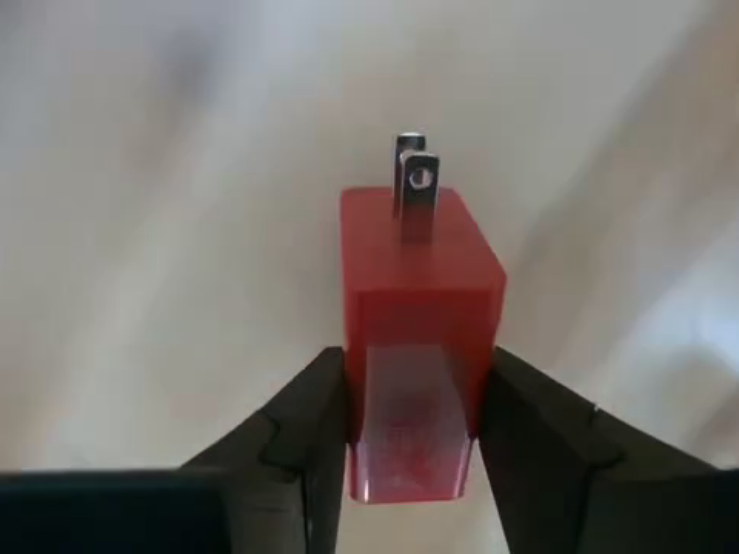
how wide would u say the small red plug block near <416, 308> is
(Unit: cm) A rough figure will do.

~3 cm

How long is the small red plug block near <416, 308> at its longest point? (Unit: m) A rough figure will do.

~0.08 m

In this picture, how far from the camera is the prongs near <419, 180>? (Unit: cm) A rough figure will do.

~9 cm

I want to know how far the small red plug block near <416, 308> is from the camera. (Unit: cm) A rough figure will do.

~8 cm

